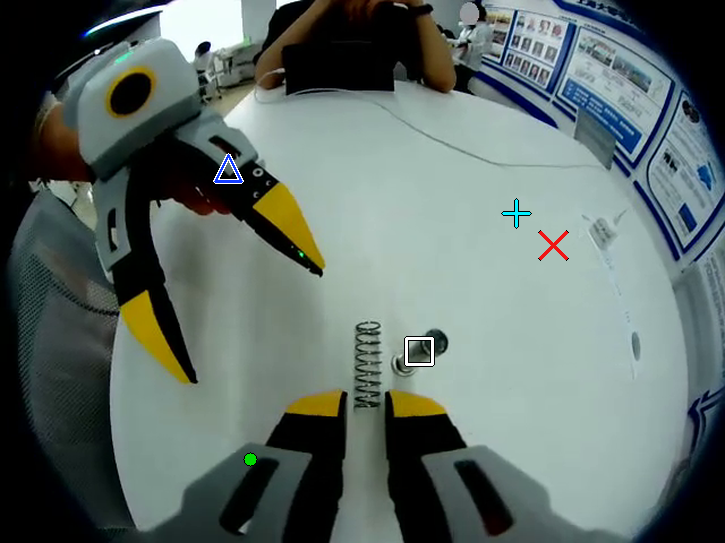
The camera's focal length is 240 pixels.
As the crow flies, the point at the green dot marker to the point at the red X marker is thirty centimetres.
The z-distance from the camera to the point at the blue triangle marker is ten centimetres.
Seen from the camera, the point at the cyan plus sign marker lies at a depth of twenty-two centimetres.
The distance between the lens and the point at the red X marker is twenty centimetres.
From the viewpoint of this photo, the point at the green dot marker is five centimetres away.
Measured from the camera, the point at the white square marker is nine centimetres away.
